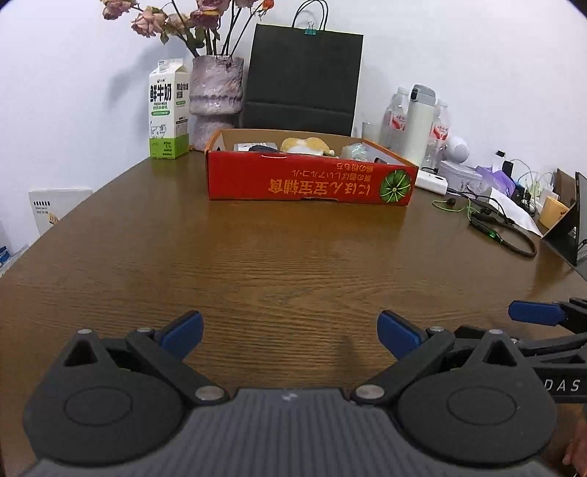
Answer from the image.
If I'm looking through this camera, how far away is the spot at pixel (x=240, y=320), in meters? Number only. 0.20
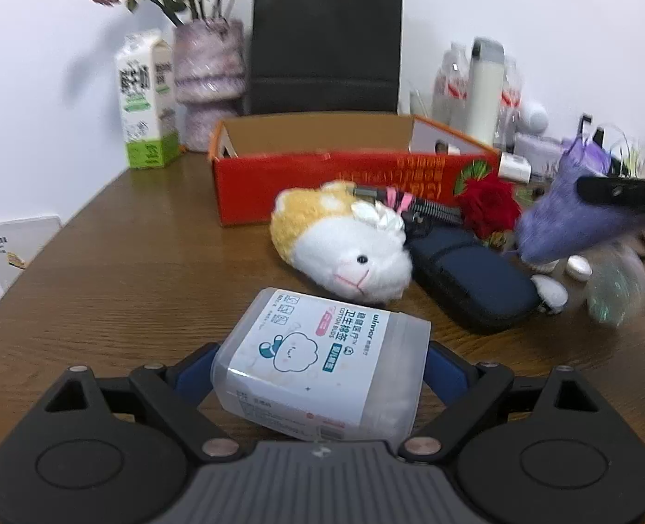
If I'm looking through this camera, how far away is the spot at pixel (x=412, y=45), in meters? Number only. 0.58
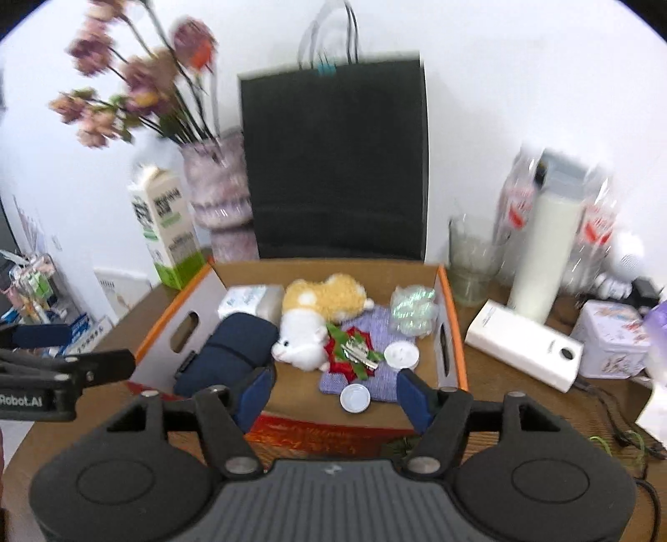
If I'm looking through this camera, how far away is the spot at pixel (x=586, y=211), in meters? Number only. 0.33
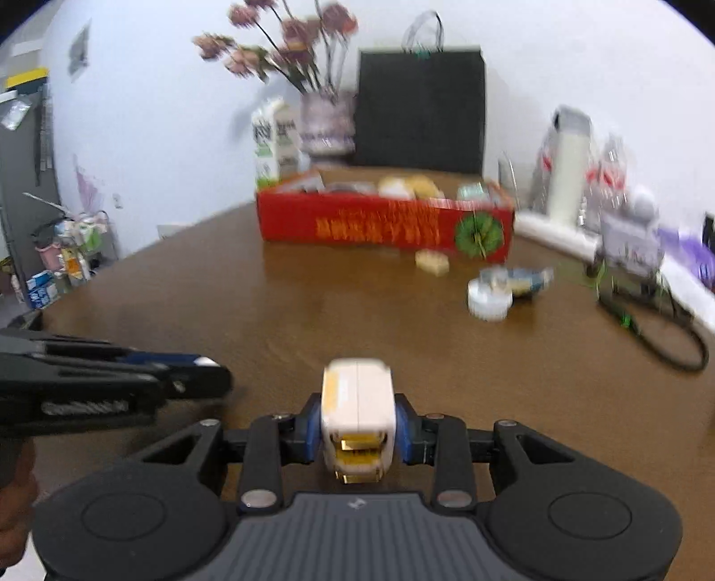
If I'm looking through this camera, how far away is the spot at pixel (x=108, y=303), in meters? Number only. 0.31
